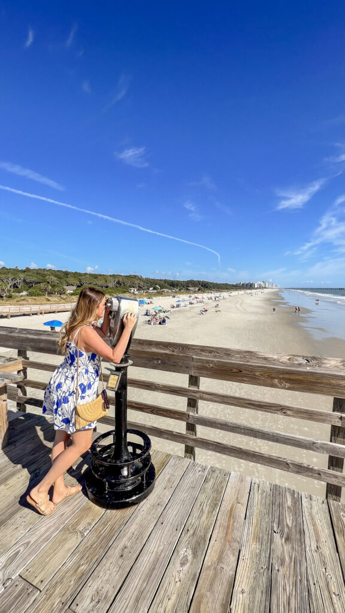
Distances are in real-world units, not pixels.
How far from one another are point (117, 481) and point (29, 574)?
0.64 meters

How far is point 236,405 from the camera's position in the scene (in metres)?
2.36

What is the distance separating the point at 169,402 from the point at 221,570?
649cm

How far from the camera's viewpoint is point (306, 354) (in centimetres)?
1453

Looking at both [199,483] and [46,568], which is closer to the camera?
[46,568]

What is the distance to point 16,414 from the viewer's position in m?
3.41

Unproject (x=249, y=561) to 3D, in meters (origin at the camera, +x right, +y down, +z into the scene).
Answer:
(0.45, 1.50, 1.59)

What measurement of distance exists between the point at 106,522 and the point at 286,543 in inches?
46.3

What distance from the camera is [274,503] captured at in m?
2.04

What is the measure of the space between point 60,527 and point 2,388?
1426 millimetres

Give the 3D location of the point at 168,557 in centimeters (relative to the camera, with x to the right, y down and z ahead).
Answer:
(-2, 149, 160)

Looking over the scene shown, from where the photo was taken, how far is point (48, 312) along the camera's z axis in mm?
28969

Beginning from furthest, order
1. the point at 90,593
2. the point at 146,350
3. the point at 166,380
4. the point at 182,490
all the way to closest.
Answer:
the point at 166,380
the point at 146,350
the point at 182,490
the point at 90,593

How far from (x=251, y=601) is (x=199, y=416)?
1.25 m

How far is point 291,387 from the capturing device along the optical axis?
215cm

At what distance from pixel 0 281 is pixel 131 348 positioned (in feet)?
171

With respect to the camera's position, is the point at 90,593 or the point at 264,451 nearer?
the point at 90,593

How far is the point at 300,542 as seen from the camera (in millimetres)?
1724

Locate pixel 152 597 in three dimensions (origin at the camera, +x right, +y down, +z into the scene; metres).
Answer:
(-0.10, 1.48, 1.37)

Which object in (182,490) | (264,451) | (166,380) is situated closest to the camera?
(182,490)

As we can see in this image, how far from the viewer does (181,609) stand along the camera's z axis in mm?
1324

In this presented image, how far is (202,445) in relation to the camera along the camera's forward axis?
8.14ft
